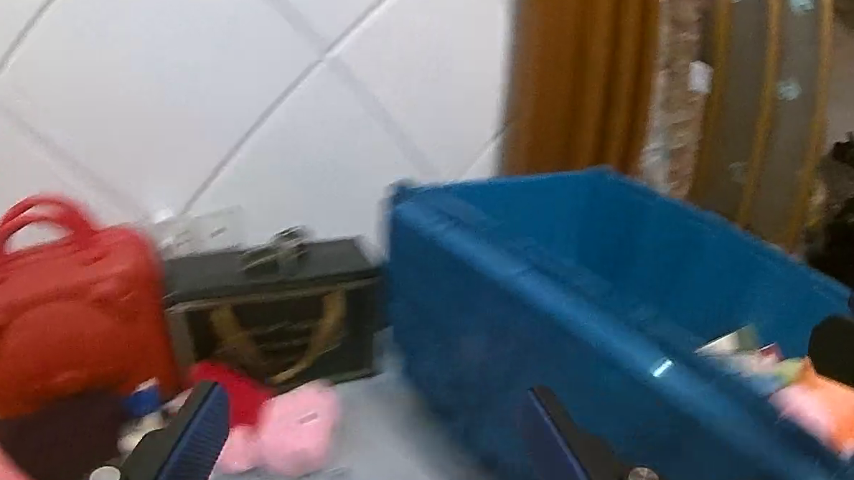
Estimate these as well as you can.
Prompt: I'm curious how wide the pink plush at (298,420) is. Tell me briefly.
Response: About 8.3 cm, judging by the image.

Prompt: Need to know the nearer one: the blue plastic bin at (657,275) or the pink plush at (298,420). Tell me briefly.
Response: Pretty sure it's the pink plush.

